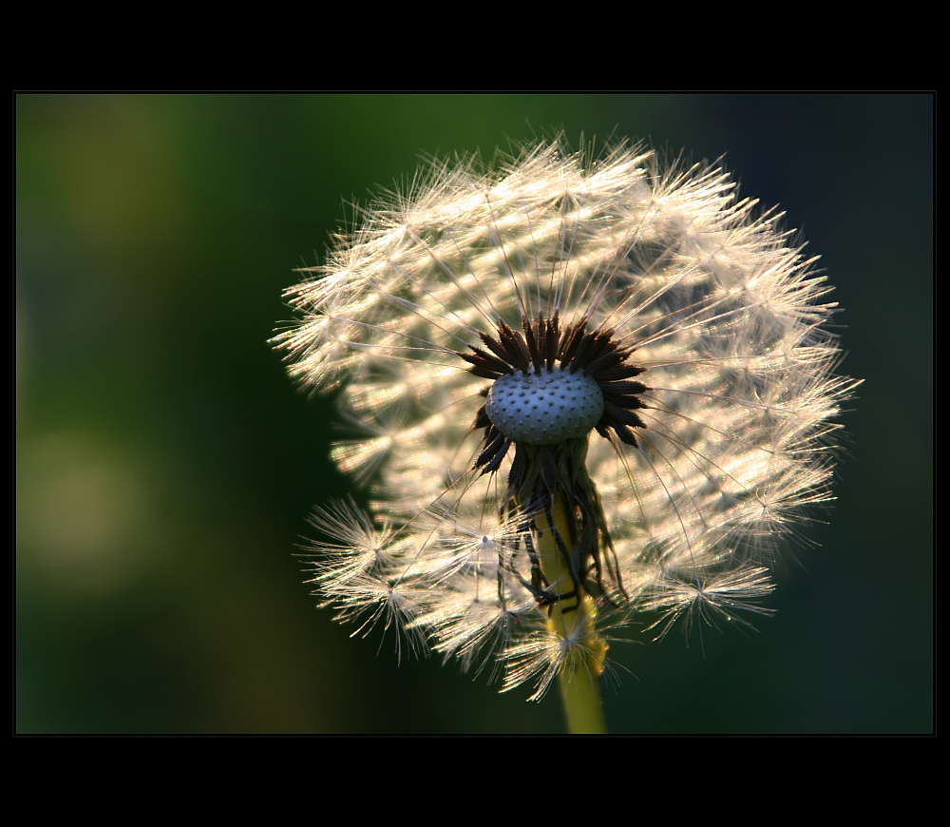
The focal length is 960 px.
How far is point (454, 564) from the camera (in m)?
0.07
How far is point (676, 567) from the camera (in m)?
0.08
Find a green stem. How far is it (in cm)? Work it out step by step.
Location: (571, 624)
Endpoints: (552, 498), (592, 732)
Span in pixels = sqrt((592 - 552)^2 + (732 - 498)^2) = 237 px
Physical span ≈ 1.8 cm
Depth = focal length * physical span / span in pixels = 960 * 1.8 / 237 = 7.3 cm
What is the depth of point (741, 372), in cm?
8.0
